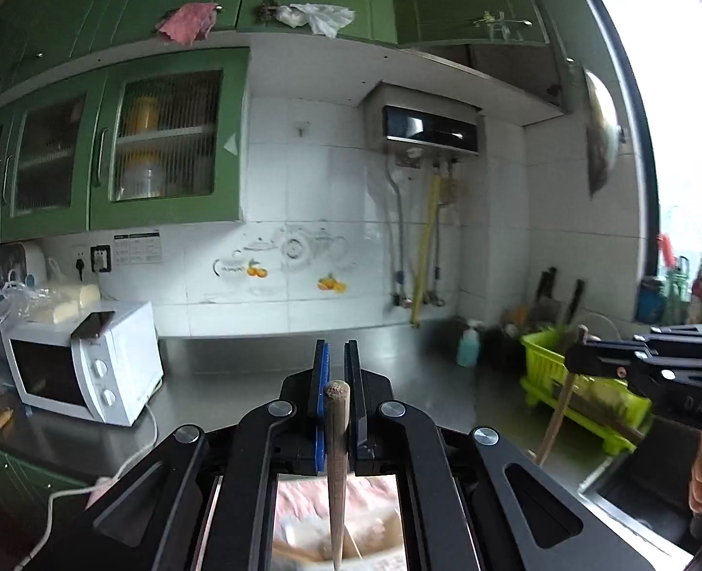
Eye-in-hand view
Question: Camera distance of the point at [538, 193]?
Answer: The camera is 37.0 inches from the point at [538, 193].

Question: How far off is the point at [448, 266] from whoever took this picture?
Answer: I'd say 43.0 inches.

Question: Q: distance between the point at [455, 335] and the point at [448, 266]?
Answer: That's roughly 10.7 inches.

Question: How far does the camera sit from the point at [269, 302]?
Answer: The depth is 37.0 inches.

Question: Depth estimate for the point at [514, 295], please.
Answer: I'd say 40.7 inches.

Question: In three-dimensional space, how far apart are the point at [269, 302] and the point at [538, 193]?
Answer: I get 41.1 inches.

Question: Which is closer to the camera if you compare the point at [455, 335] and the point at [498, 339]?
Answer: The point at [498, 339] is the nearer one.

